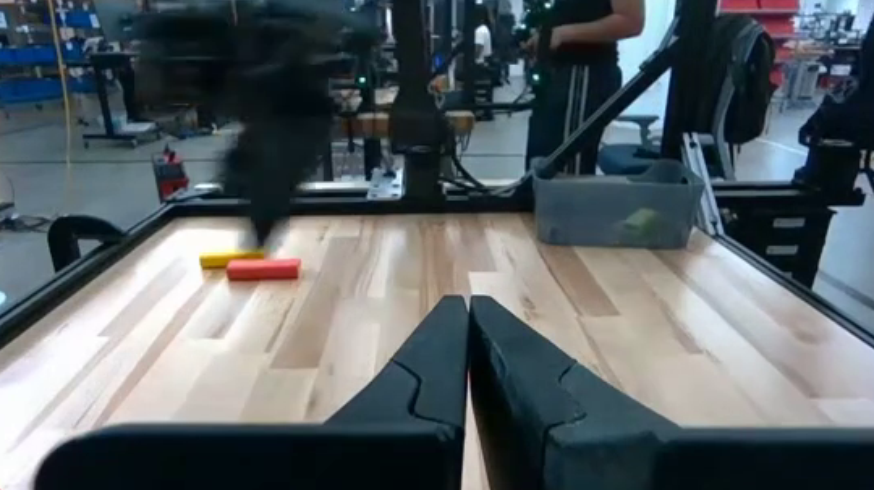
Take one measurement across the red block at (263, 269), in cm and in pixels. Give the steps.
Real size ~ 7.7 cm
Opposite edges: (227, 271), (299, 268)
Size in the image = sqrt((299 - 227)**2 + (271 - 268)**2) = 72 px
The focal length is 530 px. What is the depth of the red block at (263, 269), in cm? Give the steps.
Depth = focal length * real size / size in the image = 530 * 7.7 / 72 = 56.7 cm
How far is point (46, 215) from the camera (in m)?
3.232
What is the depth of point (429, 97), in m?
0.688
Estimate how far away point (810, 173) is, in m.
0.791
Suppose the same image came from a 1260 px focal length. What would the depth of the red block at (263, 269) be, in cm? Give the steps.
Depth = focal length * real size / size in the image = 1260 * 7.7 / 72 = 134.8 cm
